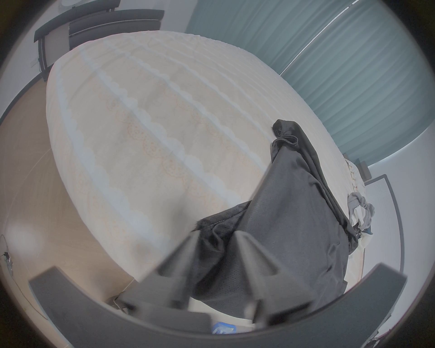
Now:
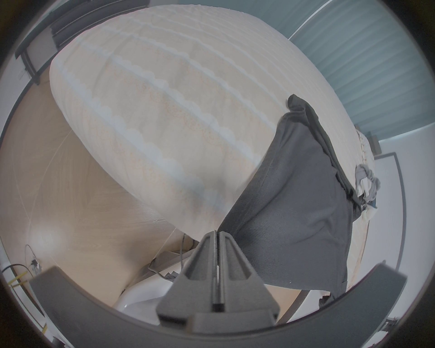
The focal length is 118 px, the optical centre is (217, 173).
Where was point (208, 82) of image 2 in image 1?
[183, 105]
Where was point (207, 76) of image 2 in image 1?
[183, 99]
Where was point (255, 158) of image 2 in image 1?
[228, 196]
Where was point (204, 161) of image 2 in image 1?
[158, 196]
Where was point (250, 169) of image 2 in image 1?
[220, 209]
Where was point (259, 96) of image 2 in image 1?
[240, 124]
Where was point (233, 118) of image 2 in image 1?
[205, 145]
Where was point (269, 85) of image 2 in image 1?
[253, 114]
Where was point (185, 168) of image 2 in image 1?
[132, 202]
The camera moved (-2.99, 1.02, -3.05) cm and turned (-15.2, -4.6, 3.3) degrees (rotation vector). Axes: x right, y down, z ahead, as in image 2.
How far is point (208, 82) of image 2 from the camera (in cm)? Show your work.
In image 1: (183, 105)
Lens distortion: too large to triangulate
Estimated depth ≈ 15.2 cm
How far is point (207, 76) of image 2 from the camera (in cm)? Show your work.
In image 1: (183, 99)
Lens distortion: too large to triangulate
Estimated depth ≈ 15.3 cm
